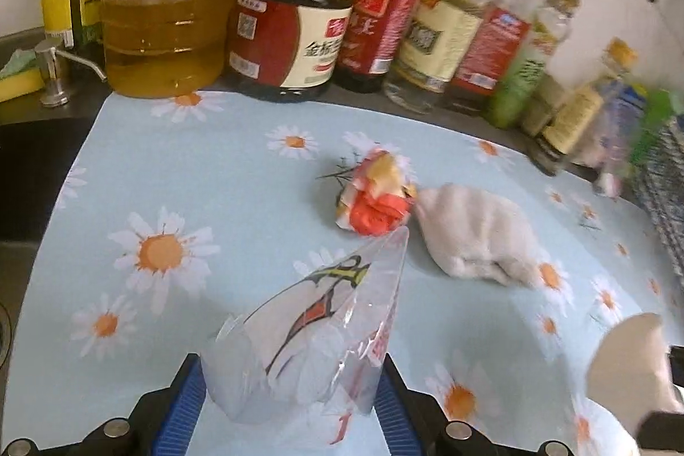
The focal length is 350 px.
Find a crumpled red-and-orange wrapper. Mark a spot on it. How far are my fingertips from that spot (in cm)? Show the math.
Where the fingertips would meet: pixel (290, 365), depth ≈ 13.1 cm
Crumpled red-and-orange wrapper: pixel (375, 201), depth ≈ 19.2 cm
Forward = object depth − fingertip depth = 19.2 − 13.1 = 6.1 cm
Right of the fingertips ≈ 4.8 cm
Down from the fingertips ≈ -7.6 cm
Distance = √(forward² + right² + down²) = √(6.1² + 4.8² + (-7.6)²) = 10.9 cm
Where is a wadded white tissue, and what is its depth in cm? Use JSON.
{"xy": [477, 240], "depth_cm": 19.4}
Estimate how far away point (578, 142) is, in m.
0.282
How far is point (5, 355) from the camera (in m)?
0.310
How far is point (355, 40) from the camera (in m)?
0.267
